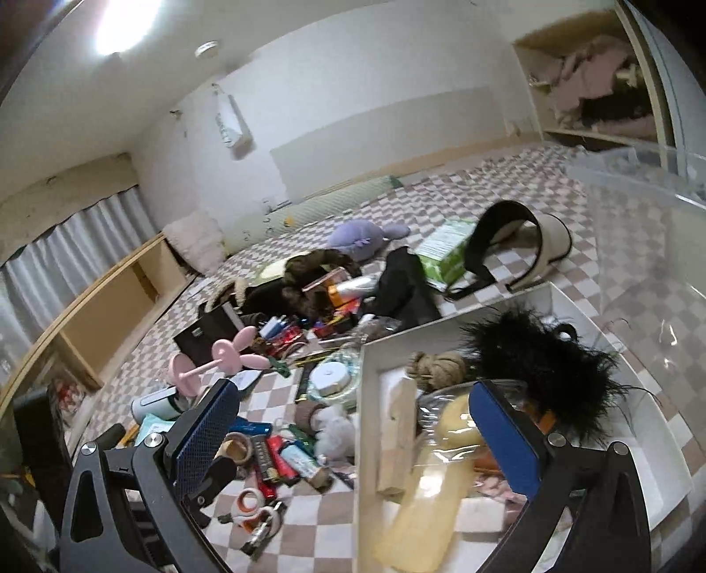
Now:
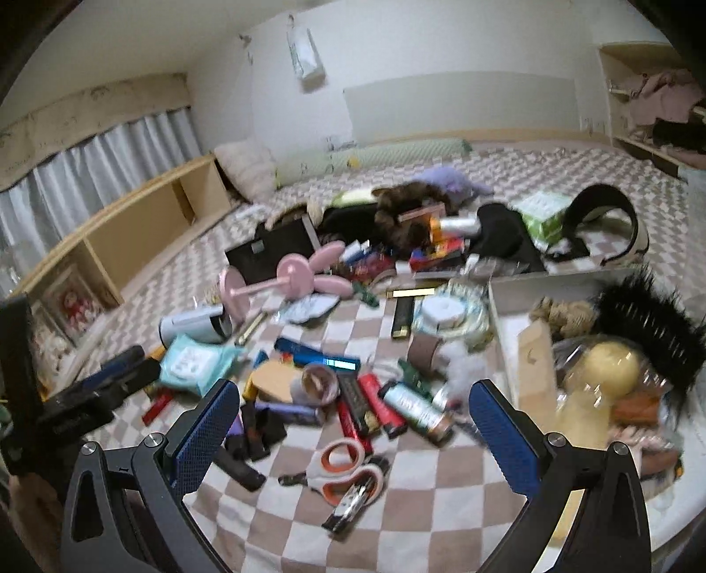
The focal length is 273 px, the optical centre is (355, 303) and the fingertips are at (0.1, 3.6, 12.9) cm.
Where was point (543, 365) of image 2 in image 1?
[398, 423]
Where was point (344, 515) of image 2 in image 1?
[251, 541]
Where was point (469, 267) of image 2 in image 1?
[356, 331]
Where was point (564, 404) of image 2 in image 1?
[420, 457]
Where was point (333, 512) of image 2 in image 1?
[247, 540]
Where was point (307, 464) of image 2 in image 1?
[231, 507]
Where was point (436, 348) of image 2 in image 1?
[312, 415]
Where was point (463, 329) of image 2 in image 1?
[345, 392]
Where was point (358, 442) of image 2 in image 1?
[257, 490]
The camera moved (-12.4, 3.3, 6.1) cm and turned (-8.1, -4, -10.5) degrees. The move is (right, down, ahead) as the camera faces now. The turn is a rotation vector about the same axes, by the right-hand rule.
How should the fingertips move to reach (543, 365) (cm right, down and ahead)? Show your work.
In image 1: (398, 423)
Lens distortion: too large to triangulate
Depth by eye ≈ 19.4 cm
Right of the camera ≈ 16.5 cm
Down from the camera ≈ 5.5 cm
Offset = (right, down, depth) − fingertips = (16.5, 5.5, 19.4) − (0.1, 3.6, 12.9) = (16.4, 1.9, 6.5) cm
Between the fingers? no
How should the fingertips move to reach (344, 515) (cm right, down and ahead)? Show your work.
In image 1: (251, 541)
Lens distortion: too large to triangulate
Depth by eye ≈ 16.1 cm
Right of the camera ≈ -0.8 cm
Down from the camera ≈ 16.1 cm
Offset = (right, down, depth) − fingertips = (-0.8, 16.1, 16.1) − (0.1, 3.6, 12.9) = (-0.9, 12.5, 3.2) cm
Between the fingers? no
